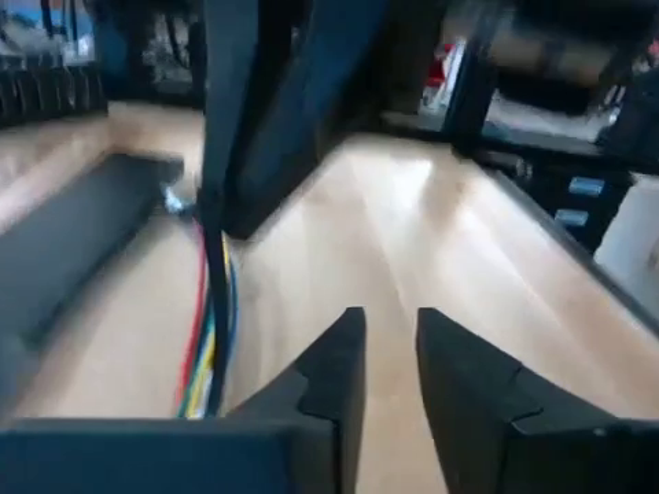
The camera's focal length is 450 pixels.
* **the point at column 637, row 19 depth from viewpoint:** 11 cm
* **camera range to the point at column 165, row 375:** 17 cm
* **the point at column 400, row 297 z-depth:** 23 cm
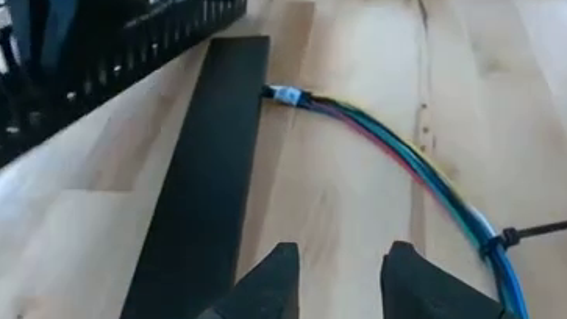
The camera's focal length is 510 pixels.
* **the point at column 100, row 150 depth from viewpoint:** 35 cm
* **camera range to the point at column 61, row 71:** 27 cm
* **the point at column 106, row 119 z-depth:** 38 cm
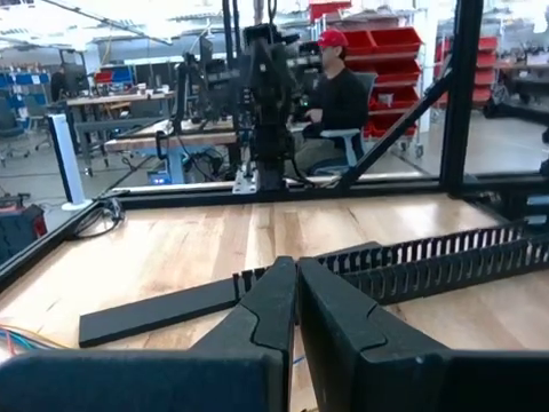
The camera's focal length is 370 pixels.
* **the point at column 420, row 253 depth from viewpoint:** 43 cm
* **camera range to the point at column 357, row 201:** 74 cm
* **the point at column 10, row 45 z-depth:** 408 cm
